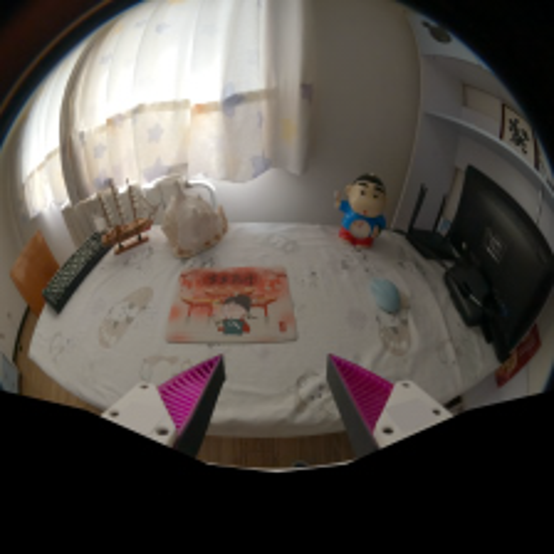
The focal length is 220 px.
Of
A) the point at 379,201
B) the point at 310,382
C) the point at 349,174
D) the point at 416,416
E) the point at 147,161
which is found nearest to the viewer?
the point at 416,416

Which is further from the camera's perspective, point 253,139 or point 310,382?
point 253,139

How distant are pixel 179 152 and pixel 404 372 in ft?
3.287

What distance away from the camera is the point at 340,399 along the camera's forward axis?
11.0cm

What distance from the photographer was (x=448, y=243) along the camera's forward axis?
2.113 feet

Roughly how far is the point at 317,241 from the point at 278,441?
946mm

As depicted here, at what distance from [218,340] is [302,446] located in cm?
87.2

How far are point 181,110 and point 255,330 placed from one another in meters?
0.805

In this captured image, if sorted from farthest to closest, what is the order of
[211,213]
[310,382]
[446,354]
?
[211,213], [446,354], [310,382]

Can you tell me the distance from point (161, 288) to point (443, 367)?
68.7cm

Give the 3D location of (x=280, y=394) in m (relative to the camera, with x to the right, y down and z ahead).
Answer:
(0.006, 0.197, 0.322)

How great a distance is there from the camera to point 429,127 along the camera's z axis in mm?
536

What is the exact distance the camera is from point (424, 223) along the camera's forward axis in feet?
2.810

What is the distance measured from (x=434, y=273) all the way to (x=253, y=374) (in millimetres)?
615

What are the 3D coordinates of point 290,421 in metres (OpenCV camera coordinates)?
(0.021, 0.234, 0.290)

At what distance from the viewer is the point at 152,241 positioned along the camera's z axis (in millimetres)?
596

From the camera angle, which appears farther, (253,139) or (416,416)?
(253,139)

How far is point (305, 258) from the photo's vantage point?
57.7cm

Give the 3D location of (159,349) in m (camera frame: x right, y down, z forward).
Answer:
(-0.226, 0.142, 0.354)

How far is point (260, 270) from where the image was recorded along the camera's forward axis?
53.2 centimetres

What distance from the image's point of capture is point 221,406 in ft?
0.975

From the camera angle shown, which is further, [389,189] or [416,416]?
[389,189]

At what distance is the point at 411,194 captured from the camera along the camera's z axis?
766 millimetres
